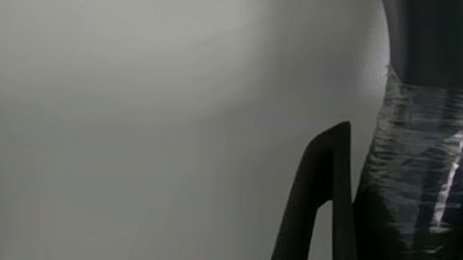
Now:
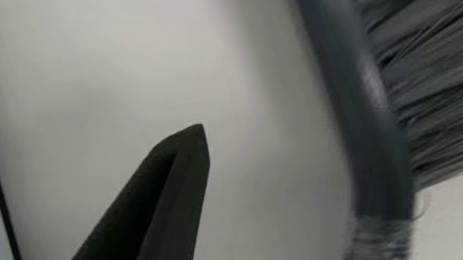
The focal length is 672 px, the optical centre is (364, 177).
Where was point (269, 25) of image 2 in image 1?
out of view
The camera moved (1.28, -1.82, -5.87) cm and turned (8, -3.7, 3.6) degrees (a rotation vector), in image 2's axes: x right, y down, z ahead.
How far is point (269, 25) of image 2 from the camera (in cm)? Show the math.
Match in image 1: out of view, so can't triangulate
Depth by eye: about 19.9 cm
